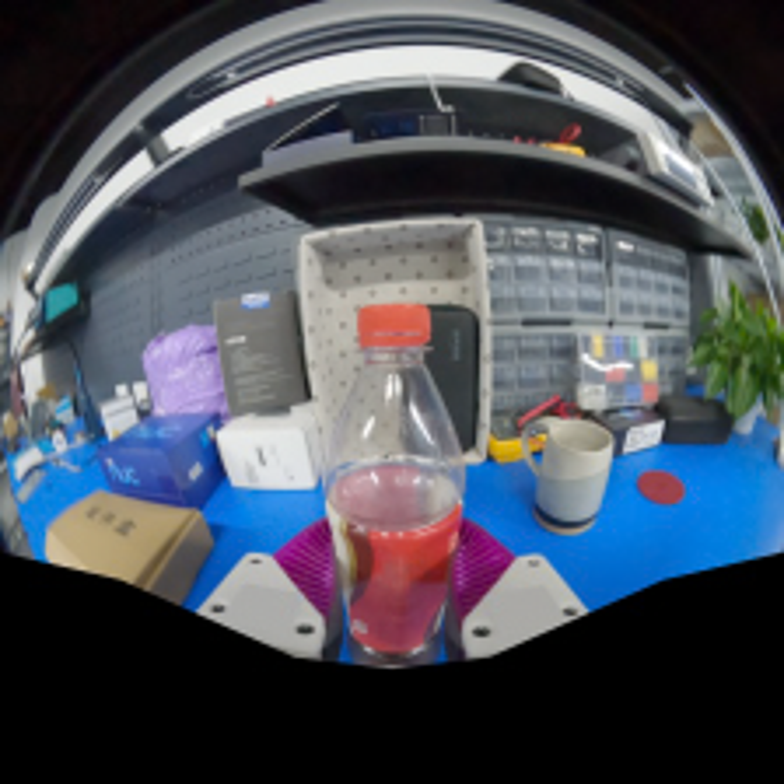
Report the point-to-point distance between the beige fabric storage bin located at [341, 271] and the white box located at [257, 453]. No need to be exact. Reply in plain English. distance from the beige fabric storage bin located at [341, 271] to the white box located at [257, 453] is roughly 30 cm
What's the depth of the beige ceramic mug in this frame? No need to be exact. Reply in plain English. The depth of the beige ceramic mug is 25 cm.
